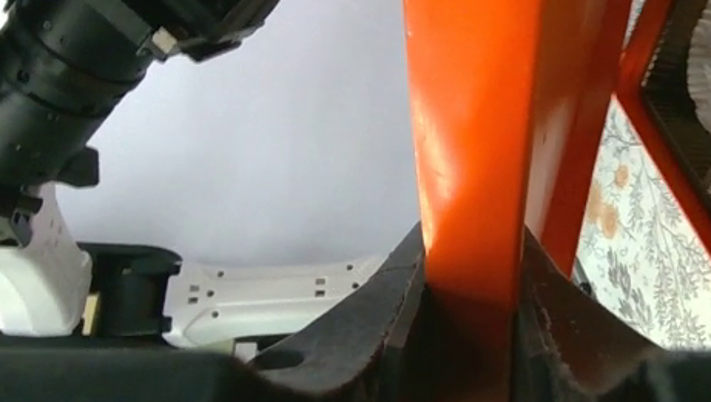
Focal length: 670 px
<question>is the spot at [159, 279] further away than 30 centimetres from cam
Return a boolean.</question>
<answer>True</answer>
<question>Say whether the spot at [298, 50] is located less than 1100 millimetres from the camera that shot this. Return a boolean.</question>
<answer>True</answer>
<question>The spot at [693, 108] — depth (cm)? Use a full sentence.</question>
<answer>Looking through the camera, the spot at [693, 108] is about 37.1 centimetres away.</answer>
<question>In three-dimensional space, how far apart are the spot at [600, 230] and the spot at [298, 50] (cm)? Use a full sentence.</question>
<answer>In the real scene, the spot at [600, 230] and the spot at [298, 50] are separated by 42.4 centimetres, point to point.</answer>
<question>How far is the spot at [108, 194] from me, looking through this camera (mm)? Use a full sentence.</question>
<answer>In this image, the depth of the spot at [108, 194] is roughly 884 millimetres.</answer>
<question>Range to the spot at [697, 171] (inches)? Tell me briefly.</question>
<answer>The spot at [697, 171] is at a depth of 13.0 inches.</answer>
